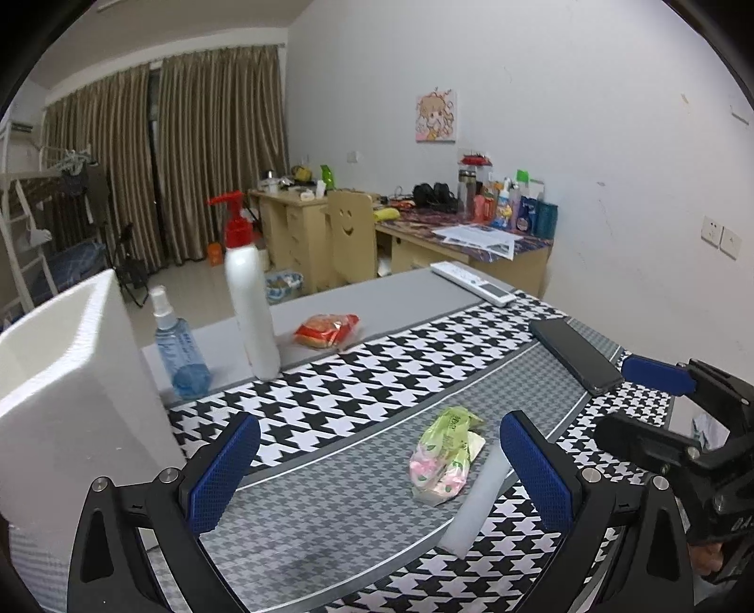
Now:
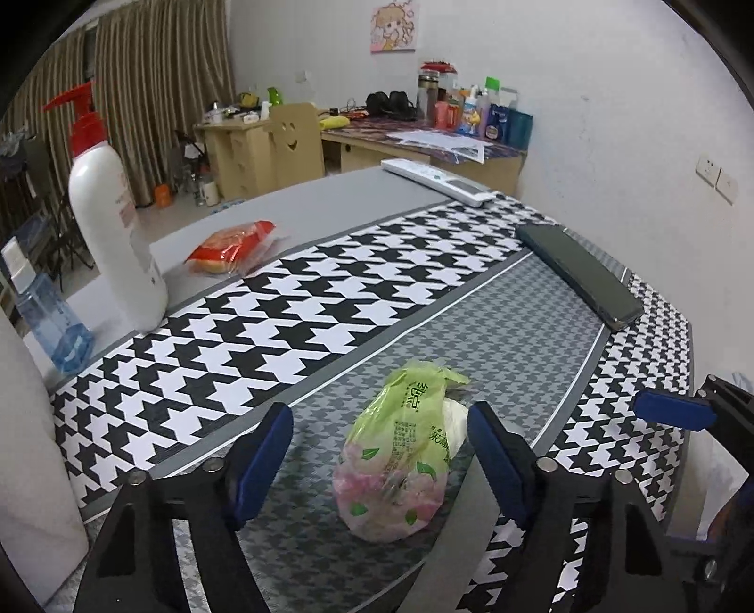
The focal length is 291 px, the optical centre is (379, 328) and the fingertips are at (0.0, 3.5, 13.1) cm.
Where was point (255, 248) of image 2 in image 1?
[348, 334]
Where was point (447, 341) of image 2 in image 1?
[473, 402]
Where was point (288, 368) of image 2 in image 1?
[376, 412]
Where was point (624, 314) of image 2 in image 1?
[604, 383]
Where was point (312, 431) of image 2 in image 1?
[392, 446]
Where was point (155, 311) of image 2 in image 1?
[276, 367]
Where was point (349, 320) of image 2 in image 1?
[413, 387]
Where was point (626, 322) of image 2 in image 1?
[605, 389]
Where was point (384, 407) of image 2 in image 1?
[439, 425]
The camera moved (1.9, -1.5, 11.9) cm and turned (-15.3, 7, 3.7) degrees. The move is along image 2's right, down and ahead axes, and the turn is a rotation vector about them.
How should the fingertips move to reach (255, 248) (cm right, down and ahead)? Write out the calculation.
Same point in image 1: (348, 334)
Lens distortion: too large to triangulate
Estimated depth ~ 21.7 cm
Right of the camera ~ -10.2 cm
Down from the camera ~ -6.6 cm
From the fingertips = (right, down, depth) - fingertips = (-10.2, -6.6, 21.7) - (0.0, 3.5, 13.1) = (-10.2, -10.1, 8.6) cm
Would closing now pinch that exact spot? no
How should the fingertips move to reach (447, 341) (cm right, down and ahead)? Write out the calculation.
Same point in image 1: (473, 402)
Lens distortion: too large to triangulate
Estimated depth ~ 18.2 cm
Right of the camera = (x - centre x) * depth / focal length = (447 - 379) * 18.2 / 291 = 4.3 cm
Down from the camera = (y - centre y) * depth / focal length = (341 - 328) * 18.2 / 291 = 0.8 cm
From the fingertips = (right, down, depth) - fingertips = (4.3, 0.8, 18.2) - (0.0, 3.5, 13.1) = (4.3, -2.7, 5.1) cm
Would closing now pinch that exact spot? no
